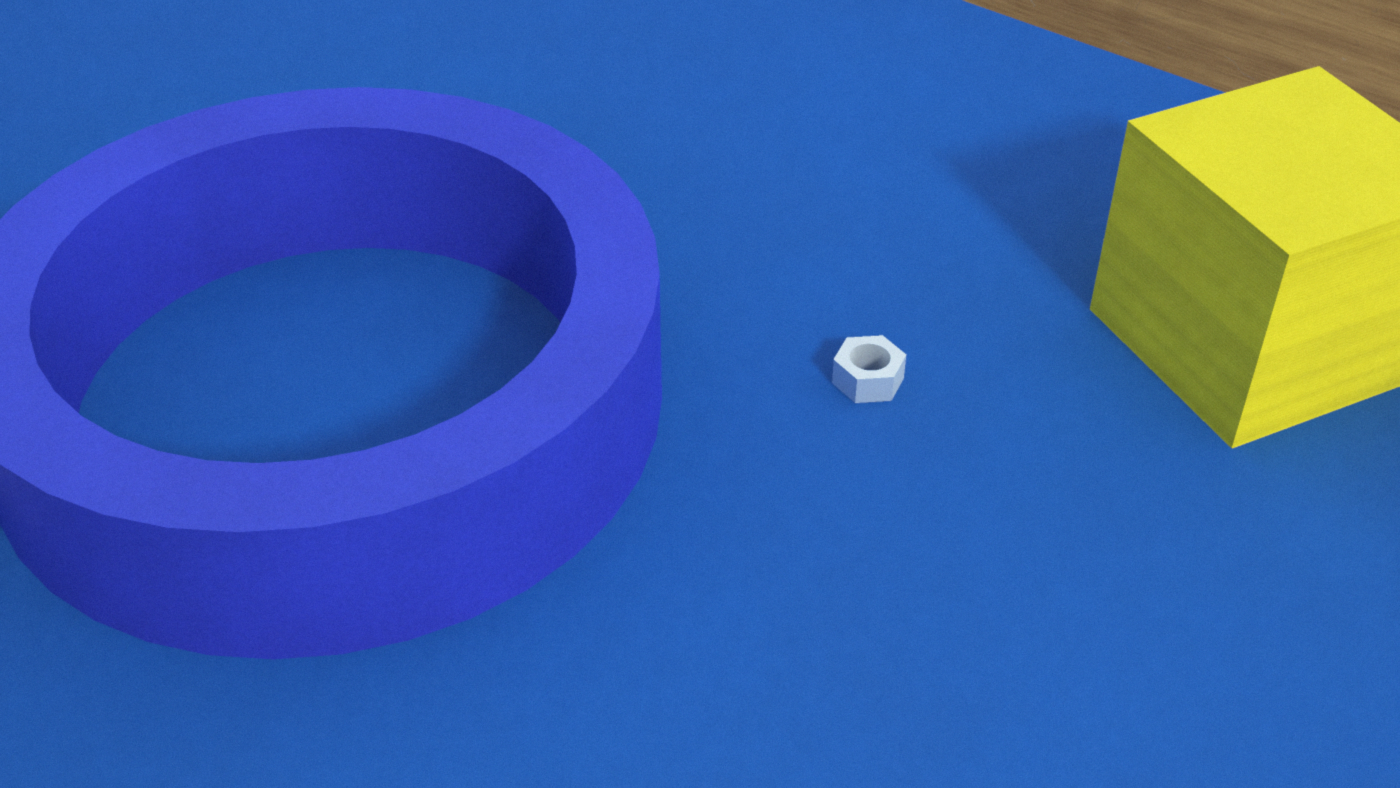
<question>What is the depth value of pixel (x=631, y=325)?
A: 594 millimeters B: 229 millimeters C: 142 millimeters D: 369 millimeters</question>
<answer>B</answer>
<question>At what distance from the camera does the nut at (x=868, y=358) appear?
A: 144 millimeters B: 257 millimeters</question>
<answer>B</answer>
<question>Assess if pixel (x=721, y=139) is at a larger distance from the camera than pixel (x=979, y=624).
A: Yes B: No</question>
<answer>A</answer>
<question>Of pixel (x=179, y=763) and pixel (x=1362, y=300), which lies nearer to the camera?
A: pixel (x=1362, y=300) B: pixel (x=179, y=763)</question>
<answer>B</answer>
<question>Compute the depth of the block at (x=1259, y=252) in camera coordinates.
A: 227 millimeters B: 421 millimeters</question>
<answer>A</answer>
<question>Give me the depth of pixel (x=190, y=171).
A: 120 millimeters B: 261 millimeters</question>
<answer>B</answer>
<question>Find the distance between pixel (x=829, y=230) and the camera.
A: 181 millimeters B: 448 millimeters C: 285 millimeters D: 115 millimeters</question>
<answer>C</answer>
